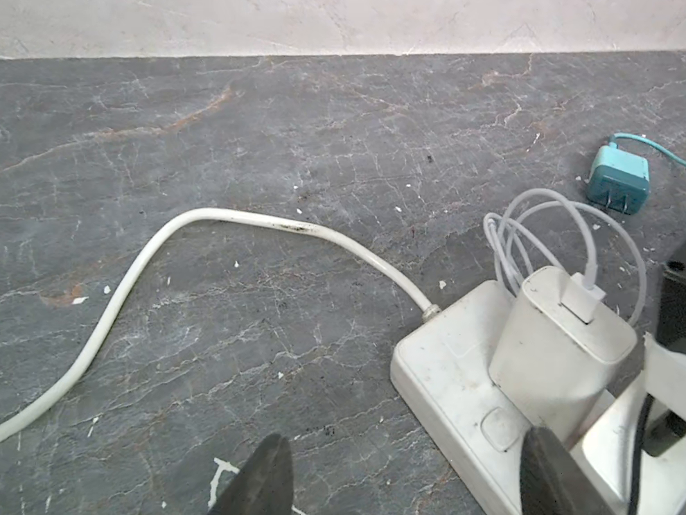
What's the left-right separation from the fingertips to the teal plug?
Right by 16.8 cm
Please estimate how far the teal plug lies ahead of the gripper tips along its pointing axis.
26.8 cm
